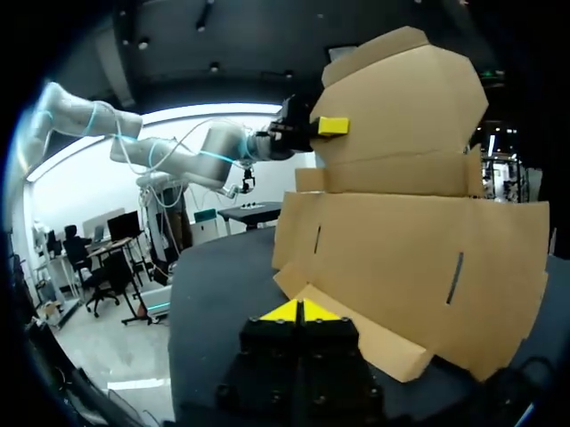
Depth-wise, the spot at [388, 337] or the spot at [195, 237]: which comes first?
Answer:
the spot at [388, 337]
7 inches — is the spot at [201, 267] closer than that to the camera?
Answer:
no
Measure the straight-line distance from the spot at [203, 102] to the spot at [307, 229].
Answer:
120.3 inches
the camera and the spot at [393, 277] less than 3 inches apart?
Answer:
no
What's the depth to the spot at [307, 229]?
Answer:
11.5 inches
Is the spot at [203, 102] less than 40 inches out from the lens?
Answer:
no
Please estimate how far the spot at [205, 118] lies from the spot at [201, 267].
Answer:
127.3 inches
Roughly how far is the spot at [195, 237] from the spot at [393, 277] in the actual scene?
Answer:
110.5 inches
